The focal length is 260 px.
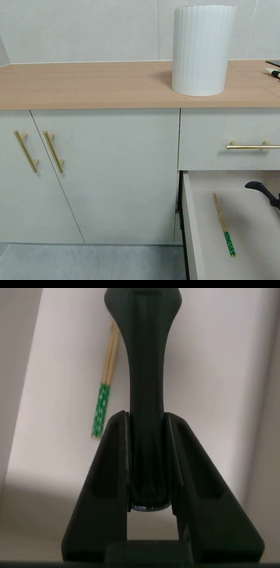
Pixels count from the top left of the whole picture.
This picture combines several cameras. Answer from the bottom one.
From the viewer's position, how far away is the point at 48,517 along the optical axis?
35.1 centimetres

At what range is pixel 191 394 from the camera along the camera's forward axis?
349mm

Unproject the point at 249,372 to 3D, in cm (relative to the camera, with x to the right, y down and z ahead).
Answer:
(14.6, -7.5, 34.6)

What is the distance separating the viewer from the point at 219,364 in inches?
13.66

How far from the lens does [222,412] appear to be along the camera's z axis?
1.140 feet

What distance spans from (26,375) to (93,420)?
0.379ft

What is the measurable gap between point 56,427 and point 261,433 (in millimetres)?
272

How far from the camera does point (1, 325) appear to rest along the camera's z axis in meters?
0.288

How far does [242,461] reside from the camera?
0.341 m

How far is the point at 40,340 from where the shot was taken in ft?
1.151

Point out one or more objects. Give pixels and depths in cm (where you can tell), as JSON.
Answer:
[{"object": "black utensil", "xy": [145, 351]}, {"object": "chopsticks", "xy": [104, 386], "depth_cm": 34.9}]

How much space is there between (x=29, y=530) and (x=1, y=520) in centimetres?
4.3

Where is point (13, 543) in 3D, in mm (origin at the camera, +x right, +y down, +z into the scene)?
(-158, 145, 308)

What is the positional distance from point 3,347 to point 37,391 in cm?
7.3

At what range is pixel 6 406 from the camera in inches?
12.94
